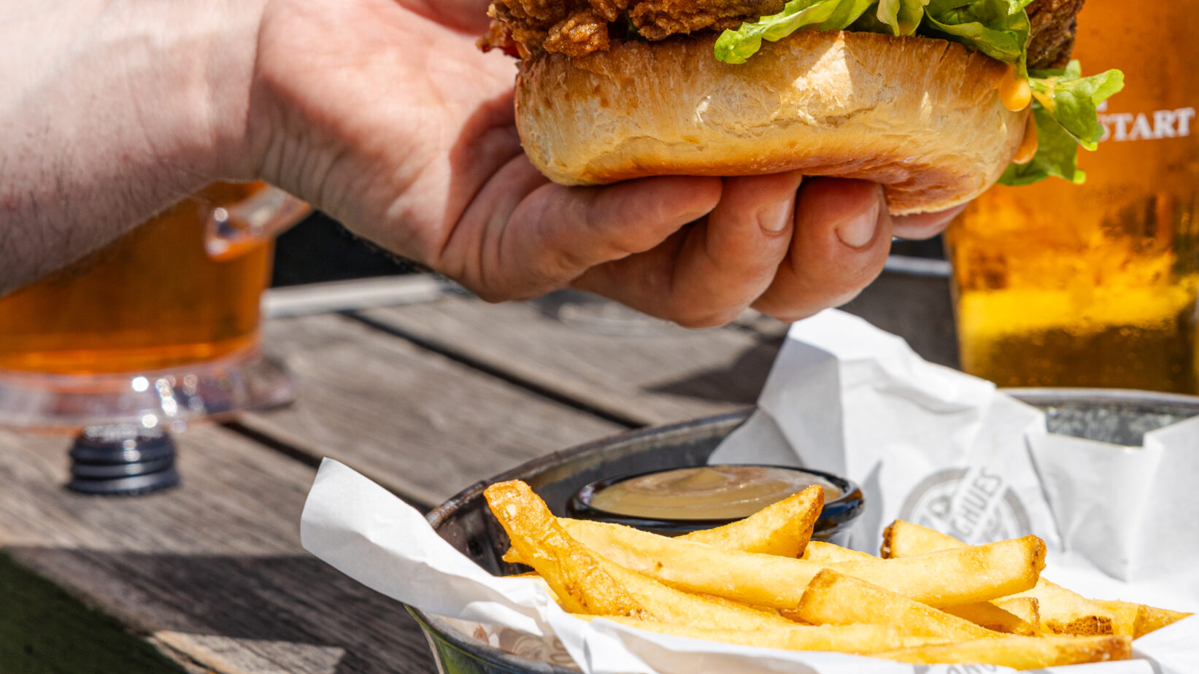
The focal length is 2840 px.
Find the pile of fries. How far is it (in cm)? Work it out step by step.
Pixel: (822, 588)
Endpoints: (509, 549), (1181, 616)
Span in pixels = √((1181 − 509)² + (616 − 549)²) = 675 px
True span ≈ 13.2 cm
Distance = focal length × true span ÷ span in pixels = 2840 × 13.2 ÷ 675 = 55.5 cm
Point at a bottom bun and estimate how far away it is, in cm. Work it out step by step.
Pixel: (776, 116)
Endpoints: (518, 109), (1022, 119)
Span in pixels = √((1022 − 518)² + (119 − 109)²) = 504 px
True span ≈ 11.2 cm
Distance = focal length × true span ÷ span in pixels = 2840 × 11.2 ÷ 504 = 63.1 cm
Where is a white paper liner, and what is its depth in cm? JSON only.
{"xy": [983, 482], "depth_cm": 63.9}
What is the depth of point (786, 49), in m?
0.617
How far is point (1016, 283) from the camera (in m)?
0.749
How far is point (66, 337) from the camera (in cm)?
79.0
